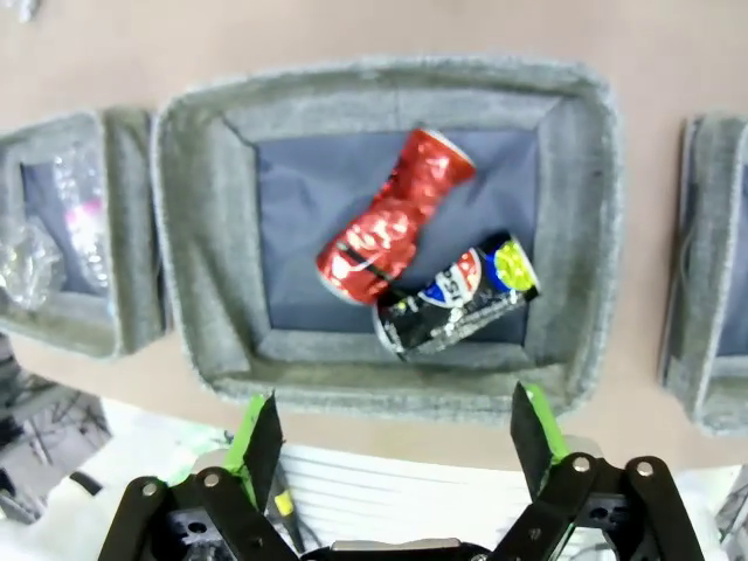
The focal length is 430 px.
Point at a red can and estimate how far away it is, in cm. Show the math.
Position in the image: (392, 215)
Endpoints: (338, 294), (451, 143)
Span in pixels = sqrt((451 - 338)**2 + (294 - 143)**2) = 189 px
Real span ~ 12.3 cm
Depth = focal length * real span / span in pixels = 430 * 12.3 / 189 = 28.0 cm
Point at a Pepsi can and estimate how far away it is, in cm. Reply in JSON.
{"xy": [462, 293], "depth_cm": 27.0}
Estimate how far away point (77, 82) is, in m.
0.345
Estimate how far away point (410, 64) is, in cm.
20.6
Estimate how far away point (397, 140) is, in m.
0.293
